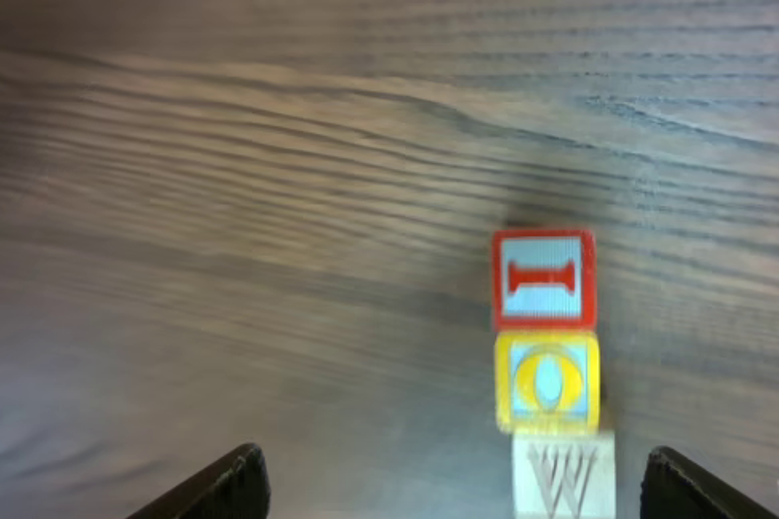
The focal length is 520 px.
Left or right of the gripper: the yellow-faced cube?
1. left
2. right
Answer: 2. right
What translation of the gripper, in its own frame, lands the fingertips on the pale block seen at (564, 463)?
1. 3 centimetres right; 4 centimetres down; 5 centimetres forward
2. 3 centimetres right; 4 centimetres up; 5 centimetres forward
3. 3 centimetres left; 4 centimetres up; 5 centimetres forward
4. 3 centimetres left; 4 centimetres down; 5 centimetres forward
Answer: 1. 3 centimetres right; 4 centimetres down; 5 centimetres forward
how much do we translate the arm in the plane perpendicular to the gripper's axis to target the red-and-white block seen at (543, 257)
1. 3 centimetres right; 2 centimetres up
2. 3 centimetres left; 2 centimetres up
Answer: 1. 3 centimetres right; 2 centimetres up
